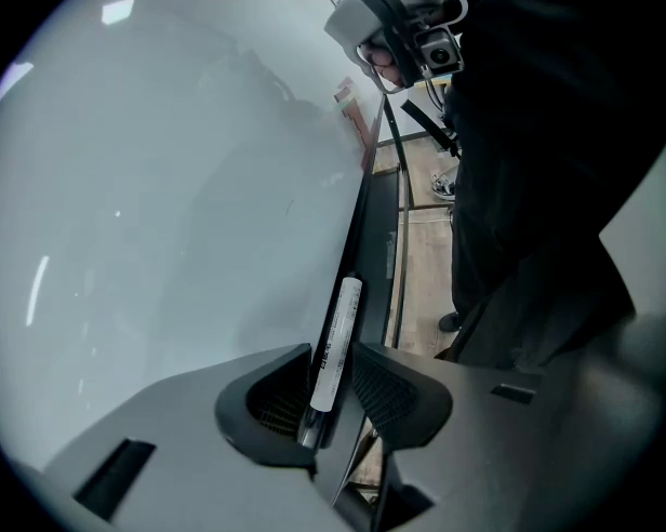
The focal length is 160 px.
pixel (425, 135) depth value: 1.424 m
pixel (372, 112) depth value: 0.274 m
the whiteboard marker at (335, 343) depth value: 0.117 m
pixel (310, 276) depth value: 0.116 m
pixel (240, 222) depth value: 0.075 m
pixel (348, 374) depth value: 0.117 m
